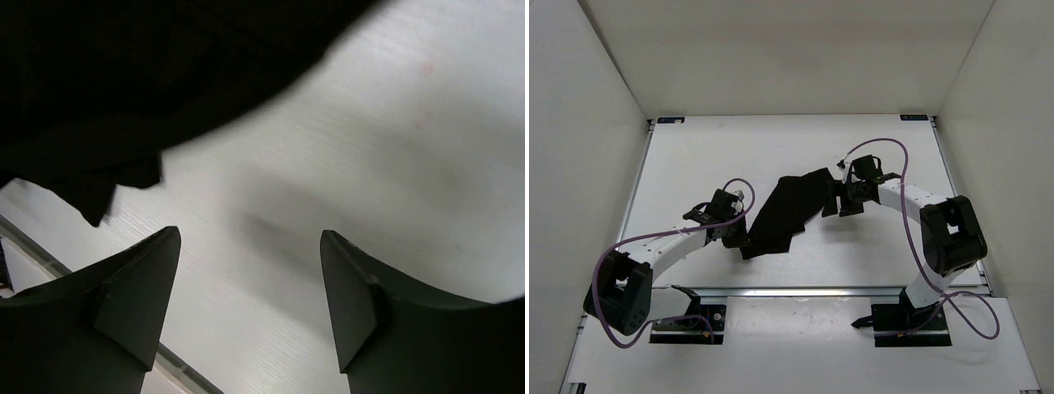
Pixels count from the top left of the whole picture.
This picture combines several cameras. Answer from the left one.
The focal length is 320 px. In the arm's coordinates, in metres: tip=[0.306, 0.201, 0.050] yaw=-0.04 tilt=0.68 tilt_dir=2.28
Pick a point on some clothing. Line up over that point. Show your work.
Clothing: at (148, 74)
Where the gripper would land: (285, 208)
Error right in the image ≈ -0.077 m
Error up in the image ≈ 0.069 m
Image right, in the arm's axes = (cos(yaw), sin(yaw)) = (cos(-0.04), sin(-0.04)) = (0.999, -0.040)
Image up, in the arm's axes = (-sin(yaw), cos(yaw)) = (0.040, 0.999)
Move = error right × image right + error up × image up = -0.077 × (0.999, -0.040) + 0.069 × (0.040, 0.999) = (-0.074, 0.072) m
New position = tip + move = (0.306, 0.201) + (-0.074, 0.072) = (0.232, 0.273) m
Distance to move = √((-0.074)² + 0.072²) = 0.103 m
Already lined up (within 0.02 m)? 0.103 ≥ 0.02, so no
